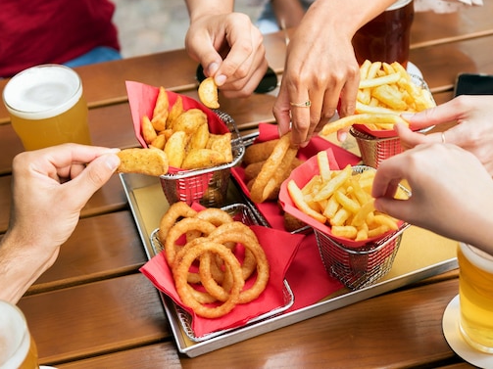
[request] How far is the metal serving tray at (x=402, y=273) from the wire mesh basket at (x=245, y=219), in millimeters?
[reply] The distance is about 198 mm.
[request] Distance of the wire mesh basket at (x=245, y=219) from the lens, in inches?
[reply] That's 47.9 in.
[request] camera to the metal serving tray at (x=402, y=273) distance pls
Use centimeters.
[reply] 113.7 cm, roughly.
